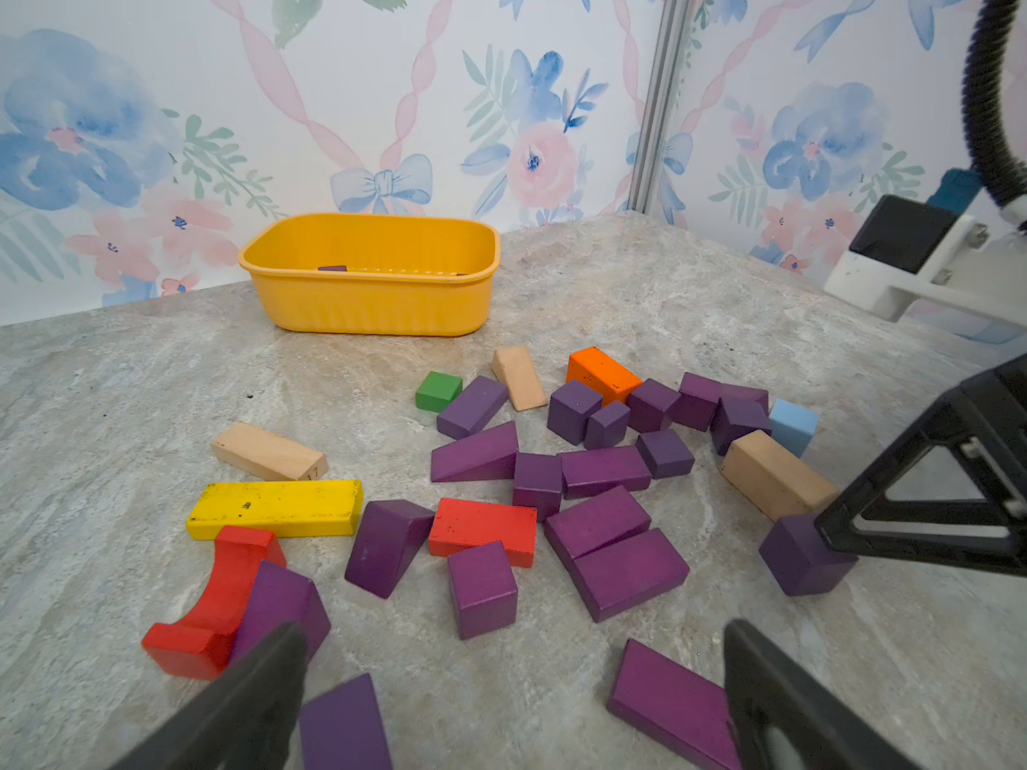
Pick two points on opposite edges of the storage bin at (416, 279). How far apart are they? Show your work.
True size ≈ 21.2 cm
Edge pixels: (247, 270), (492, 277)
Size in the image = √((492 - 247)² + (277 - 270)²) = 245 px
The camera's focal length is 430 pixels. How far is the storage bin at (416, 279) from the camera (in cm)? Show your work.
Distance from the camera = focal length × true size / size in the image = 430 × 21.2 / 245 = 37.2 cm
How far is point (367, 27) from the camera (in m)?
0.493
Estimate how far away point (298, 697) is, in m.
0.091
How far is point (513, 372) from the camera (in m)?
0.366
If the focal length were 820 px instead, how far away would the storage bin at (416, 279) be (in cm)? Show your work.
Distance from the camera = focal length × true size / size in the image = 820 × 21.2 / 245 = 71.0 cm
